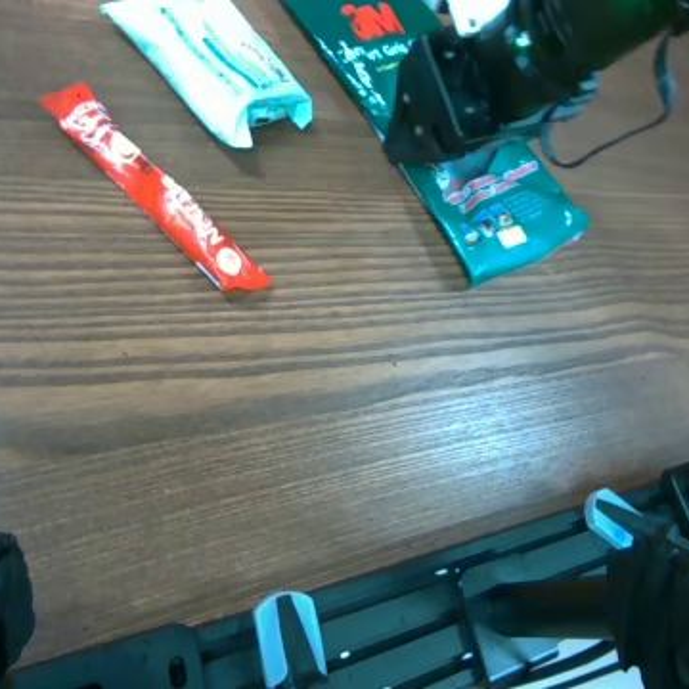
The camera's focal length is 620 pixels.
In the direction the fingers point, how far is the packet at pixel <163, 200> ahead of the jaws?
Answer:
26.0 cm
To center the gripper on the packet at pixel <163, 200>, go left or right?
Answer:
left
